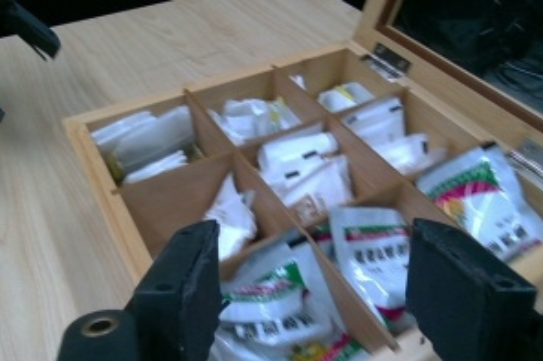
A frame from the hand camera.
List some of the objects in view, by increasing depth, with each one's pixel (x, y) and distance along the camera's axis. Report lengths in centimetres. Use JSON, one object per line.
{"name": "white plastic snack packet", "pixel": [371, 248], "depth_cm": 20.6}
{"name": "white plastic snack packet", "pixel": [232, 211], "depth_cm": 21.7}
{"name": "small white packet", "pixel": [276, 153], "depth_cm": 24.3}
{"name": "white plastic snack packet", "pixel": [325, 187], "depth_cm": 24.3}
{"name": "white plastic snack packet", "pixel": [107, 138], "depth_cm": 24.3}
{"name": "small white packet", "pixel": [177, 158], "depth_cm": 25.9}
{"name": "white plastic snack packet", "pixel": [155, 140], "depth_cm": 26.1}
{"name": "small white packet", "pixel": [248, 118], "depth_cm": 27.3}
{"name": "small white packet", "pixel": [382, 107], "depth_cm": 27.5}
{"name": "small white packet", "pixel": [332, 99], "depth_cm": 32.1}
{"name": "small white packet", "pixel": [354, 90], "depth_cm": 32.2}

